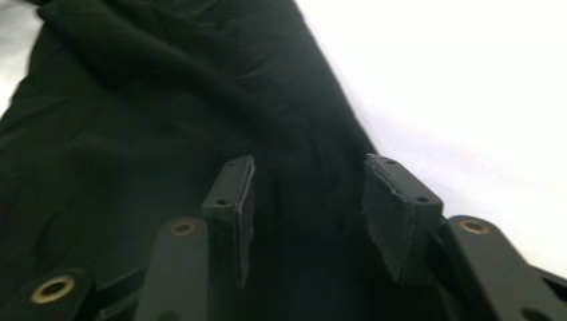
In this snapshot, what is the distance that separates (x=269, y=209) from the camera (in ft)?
0.440

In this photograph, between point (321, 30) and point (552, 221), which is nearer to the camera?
point (552, 221)

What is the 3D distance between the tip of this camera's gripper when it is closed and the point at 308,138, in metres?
0.052

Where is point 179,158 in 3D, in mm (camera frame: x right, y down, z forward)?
(-56, -1, 157)

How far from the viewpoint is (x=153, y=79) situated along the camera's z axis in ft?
0.608

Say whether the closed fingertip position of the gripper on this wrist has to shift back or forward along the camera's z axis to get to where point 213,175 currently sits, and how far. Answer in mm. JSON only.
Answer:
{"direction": "forward", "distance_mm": 36}

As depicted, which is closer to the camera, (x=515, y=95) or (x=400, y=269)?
(x=400, y=269)

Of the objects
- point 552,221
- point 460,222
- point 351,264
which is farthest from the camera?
point 552,221

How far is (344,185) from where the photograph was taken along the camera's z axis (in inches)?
5.40

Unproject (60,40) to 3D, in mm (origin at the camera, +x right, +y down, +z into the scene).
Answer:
(-155, -83, 201)

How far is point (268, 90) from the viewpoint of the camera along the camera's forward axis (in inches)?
7.06

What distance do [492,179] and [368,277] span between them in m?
0.103

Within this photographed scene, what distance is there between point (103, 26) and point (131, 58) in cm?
3.4

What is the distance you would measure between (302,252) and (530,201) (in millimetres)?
123

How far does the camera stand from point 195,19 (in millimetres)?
208

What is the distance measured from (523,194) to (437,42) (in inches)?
4.85

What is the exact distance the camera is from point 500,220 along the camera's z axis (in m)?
0.142

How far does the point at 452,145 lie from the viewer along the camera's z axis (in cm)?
16.5

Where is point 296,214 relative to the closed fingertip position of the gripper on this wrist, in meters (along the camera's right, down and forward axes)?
(-0.003, 0.017, 0.016)

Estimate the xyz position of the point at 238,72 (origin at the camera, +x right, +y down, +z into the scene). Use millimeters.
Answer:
(-28, -56, 186)

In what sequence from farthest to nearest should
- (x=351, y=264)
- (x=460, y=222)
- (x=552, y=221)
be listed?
(x=552, y=221) → (x=351, y=264) → (x=460, y=222)

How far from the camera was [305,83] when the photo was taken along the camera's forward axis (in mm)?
181

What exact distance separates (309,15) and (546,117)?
17.7cm

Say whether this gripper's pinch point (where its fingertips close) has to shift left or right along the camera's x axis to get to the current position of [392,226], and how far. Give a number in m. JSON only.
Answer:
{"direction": "right", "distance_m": 0.021}

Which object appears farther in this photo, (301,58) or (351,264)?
(301,58)

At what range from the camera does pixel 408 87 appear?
19.0 centimetres

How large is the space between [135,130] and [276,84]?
3.46 inches
